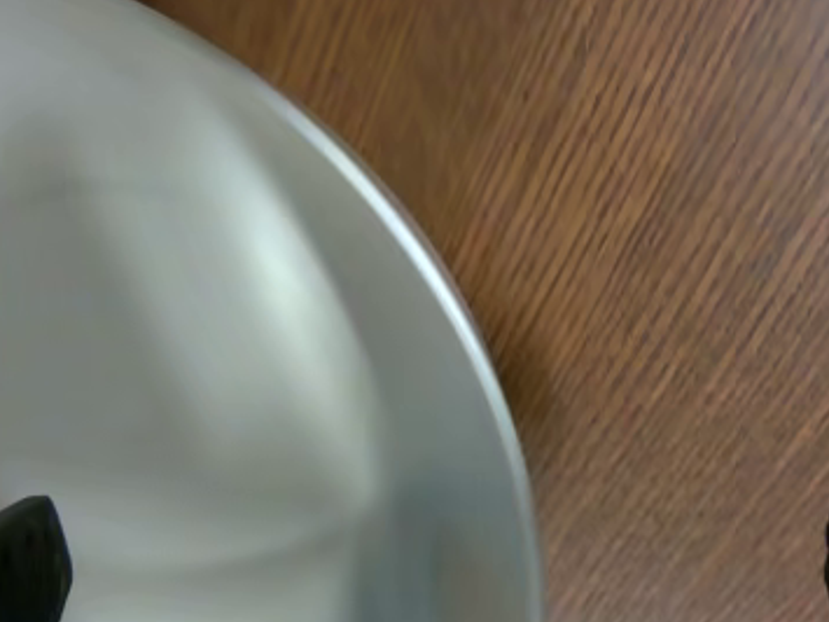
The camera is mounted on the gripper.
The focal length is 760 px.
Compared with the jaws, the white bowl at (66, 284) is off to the left.
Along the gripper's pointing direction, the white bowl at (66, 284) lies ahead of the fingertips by 90 mm.
